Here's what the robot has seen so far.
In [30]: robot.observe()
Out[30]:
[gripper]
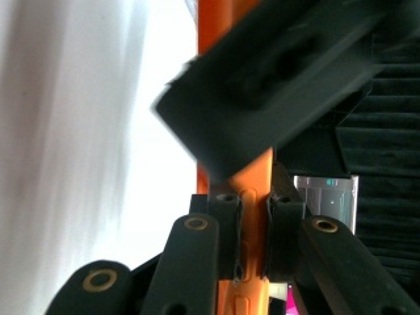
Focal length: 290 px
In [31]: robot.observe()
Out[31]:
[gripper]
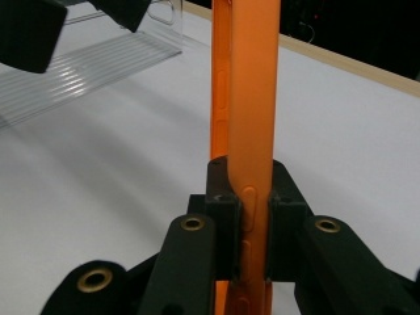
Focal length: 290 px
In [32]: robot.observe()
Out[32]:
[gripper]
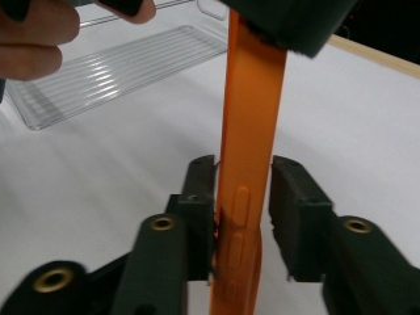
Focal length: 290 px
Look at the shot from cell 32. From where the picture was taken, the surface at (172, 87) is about 11.8 inches away.
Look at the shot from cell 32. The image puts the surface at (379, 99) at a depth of 11.7 inches.
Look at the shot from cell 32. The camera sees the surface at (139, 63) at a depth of 13.0 inches.
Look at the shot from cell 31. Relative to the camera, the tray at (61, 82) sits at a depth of 12.4 inches.
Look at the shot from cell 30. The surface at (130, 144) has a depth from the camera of 8.0 inches.
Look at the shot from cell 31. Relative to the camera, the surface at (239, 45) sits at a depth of 2.8 inches.
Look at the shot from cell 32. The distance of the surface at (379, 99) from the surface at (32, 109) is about 13.5 inches.
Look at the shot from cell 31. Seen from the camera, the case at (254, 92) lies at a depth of 2.9 inches.
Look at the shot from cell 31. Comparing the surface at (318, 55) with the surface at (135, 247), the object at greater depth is the surface at (318, 55).
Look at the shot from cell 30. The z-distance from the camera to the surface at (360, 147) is 72.8 inches.
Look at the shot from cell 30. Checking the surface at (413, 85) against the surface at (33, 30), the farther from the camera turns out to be the surface at (413, 85).
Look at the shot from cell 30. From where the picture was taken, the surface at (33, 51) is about 4.7 inches away.
